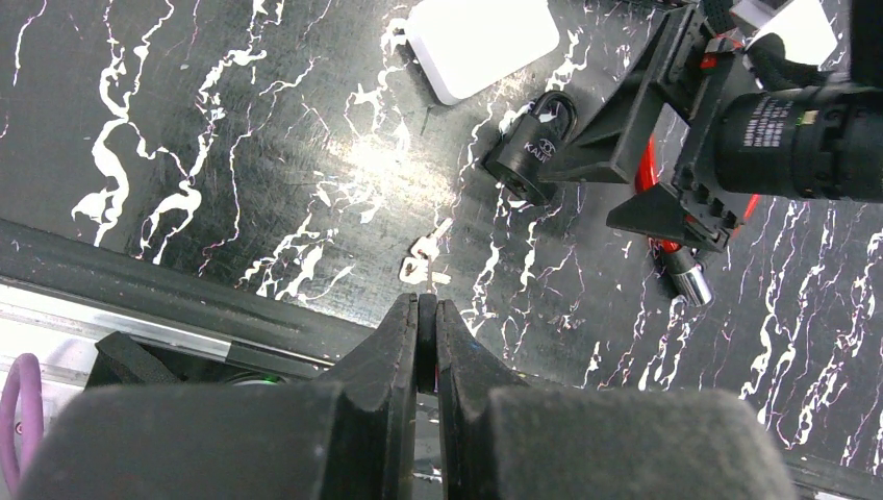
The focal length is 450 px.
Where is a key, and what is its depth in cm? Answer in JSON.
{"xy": [424, 249], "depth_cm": 33.7}
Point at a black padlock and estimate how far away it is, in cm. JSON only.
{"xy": [531, 145], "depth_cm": 33.6}
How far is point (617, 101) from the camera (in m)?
0.274
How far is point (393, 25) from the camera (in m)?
0.319
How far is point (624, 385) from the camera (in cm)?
41.5
